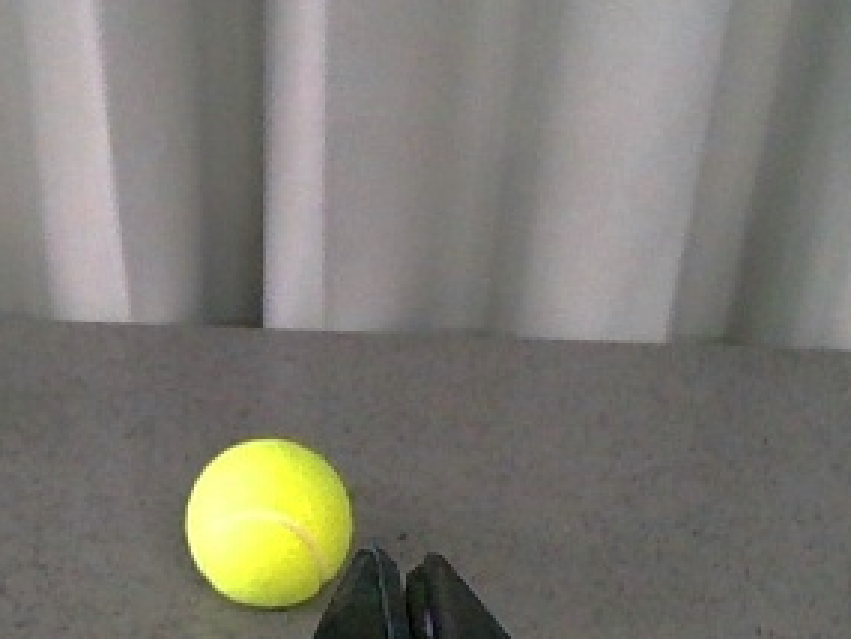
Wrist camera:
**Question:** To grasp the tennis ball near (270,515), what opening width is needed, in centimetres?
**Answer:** That'd be about 6.6 cm.

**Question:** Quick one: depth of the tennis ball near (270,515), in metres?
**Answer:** The tennis ball near (270,515) sits about 0.462 m away.

